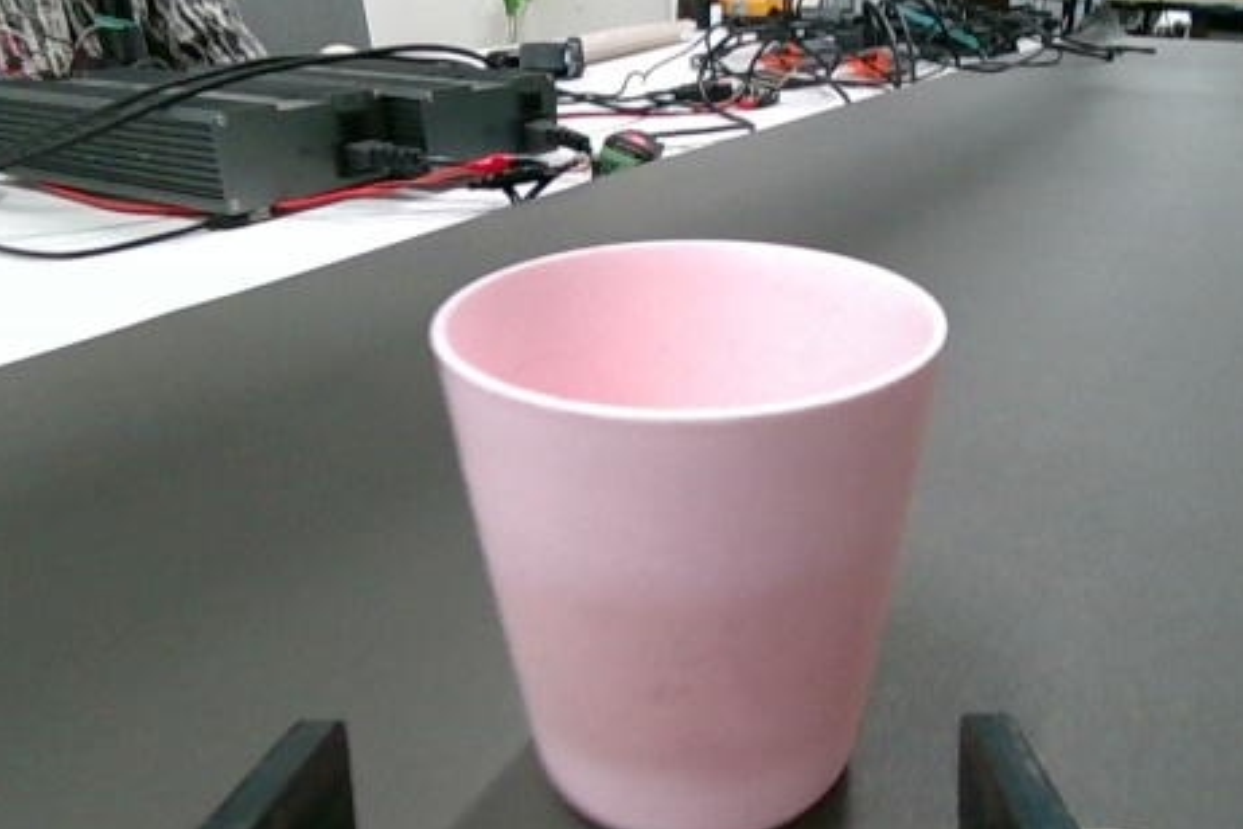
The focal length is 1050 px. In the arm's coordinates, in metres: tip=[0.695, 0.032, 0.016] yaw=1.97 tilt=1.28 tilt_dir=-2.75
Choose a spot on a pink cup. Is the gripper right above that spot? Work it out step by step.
Pink cup: pixel (690, 534)
Spot straight below the gripper: (661, 787)
Error right in the picture ≈ 0.006 m
Error up in the picture ≈ -0.010 m, after correcting for the viewing angle (in raw pixels, the point is above the landing spot)
Picture right, in the arm's axes = (cos(yaw), sin(yaw)) = (cos(1.97), sin(1.97)) = (-0.389, 0.921)
Picture up, in the arm's axes = (-sin(yaw), cos(yaw)) = (-0.921, -0.389)
Move = error right * picture right + error up * picture up = 0.006 * (-0.389, 0.921) + (-0.010) * (-0.921, -0.389) = (0.007, 0.009) m
Target = tip + move = (0.695, 0.032) + (0.007, 0.009) = (0.702, 0.041) m
Length of the move = sqrt(0.007^2 + 0.009^2) = 0.011 m
Lined up (within 0.02 m)? 0.011 < 0.02, so yes
